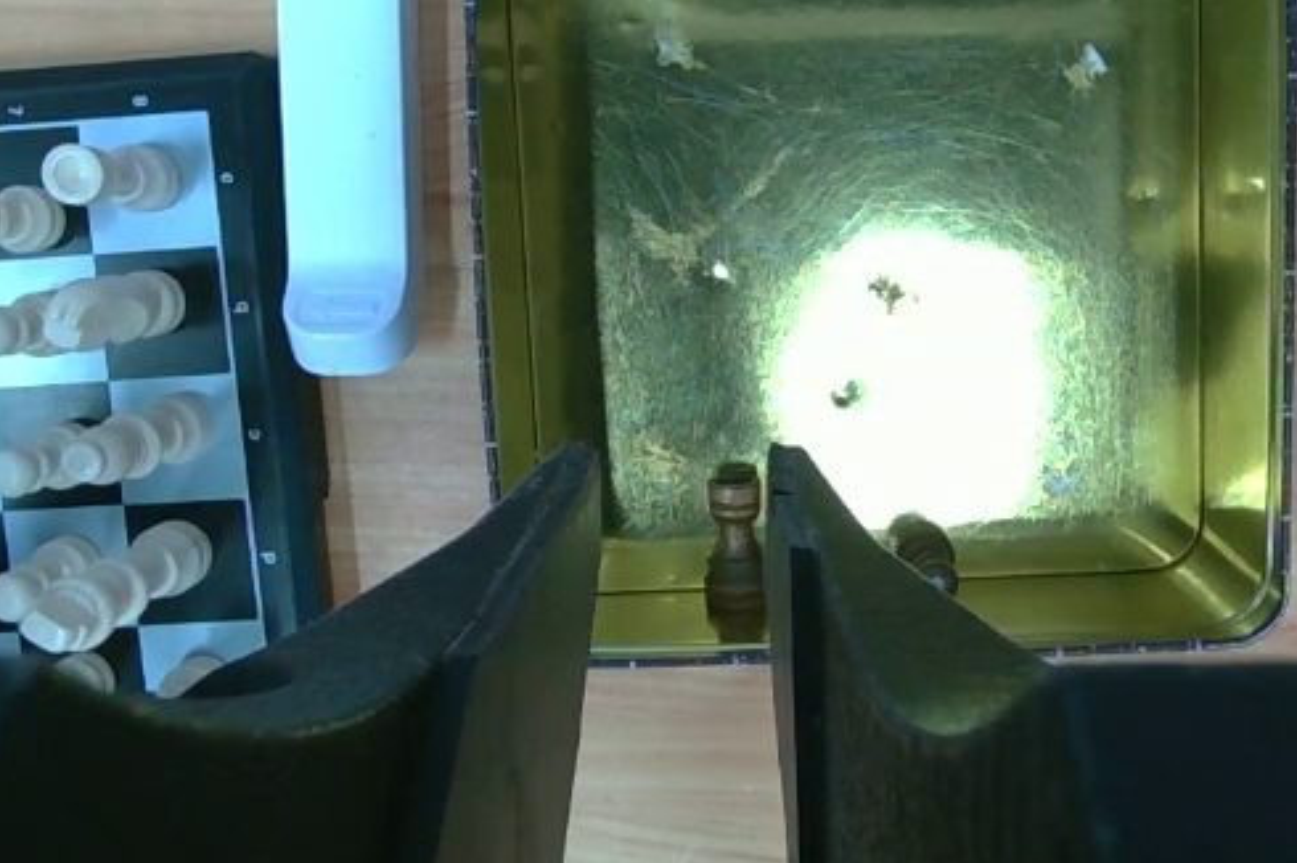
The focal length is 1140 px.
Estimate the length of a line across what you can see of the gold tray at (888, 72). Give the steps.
Actual size ~ 17.1 cm
Opposite edges: (479, 256), (1291, 234)
Apparent size = sqrt((1291 - 479)**2 + (256 - 234)**2) = 812 px
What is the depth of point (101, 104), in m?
0.274
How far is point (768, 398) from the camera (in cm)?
28.9
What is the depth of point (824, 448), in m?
0.290
